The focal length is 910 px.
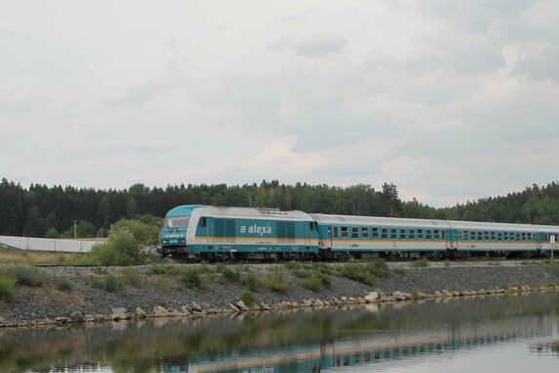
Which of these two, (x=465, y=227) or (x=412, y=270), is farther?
(x=465, y=227)

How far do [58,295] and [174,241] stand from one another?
11.9 meters

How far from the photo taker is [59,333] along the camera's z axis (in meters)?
32.1

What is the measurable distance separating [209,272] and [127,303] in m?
5.68

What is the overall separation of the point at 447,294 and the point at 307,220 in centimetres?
944

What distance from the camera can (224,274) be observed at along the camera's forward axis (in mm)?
43178

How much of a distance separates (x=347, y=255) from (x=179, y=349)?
3150cm

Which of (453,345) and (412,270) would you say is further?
(412,270)

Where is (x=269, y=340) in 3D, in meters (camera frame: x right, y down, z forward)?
(-0.30, 5.01, 29.70)

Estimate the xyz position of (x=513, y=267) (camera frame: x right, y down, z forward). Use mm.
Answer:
(16339, 5679, 62443)

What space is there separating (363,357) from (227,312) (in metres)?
15.6

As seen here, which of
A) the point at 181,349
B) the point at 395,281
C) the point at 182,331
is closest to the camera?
the point at 181,349

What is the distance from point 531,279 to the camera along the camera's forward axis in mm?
61204

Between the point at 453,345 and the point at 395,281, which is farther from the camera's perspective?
the point at 395,281

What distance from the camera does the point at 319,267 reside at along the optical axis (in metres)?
49.9

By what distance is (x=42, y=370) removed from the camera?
909 inches

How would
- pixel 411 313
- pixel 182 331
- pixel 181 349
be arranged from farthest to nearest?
pixel 411 313 > pixel 182 331 > pixel 181 349

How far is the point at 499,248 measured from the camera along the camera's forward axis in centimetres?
7024

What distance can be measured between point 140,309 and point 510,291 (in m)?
28.0

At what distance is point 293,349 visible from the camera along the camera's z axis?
26946mm

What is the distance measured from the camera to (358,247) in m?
58.1

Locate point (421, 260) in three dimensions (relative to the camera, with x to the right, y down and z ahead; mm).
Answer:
(9660, 5062, 61257)

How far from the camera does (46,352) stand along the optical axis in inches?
1050
